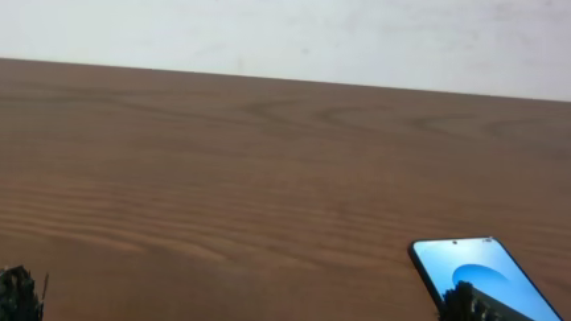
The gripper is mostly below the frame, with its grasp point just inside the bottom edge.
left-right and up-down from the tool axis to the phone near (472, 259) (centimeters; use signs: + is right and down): 17.4, 13.5
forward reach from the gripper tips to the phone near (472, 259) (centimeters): 18.3
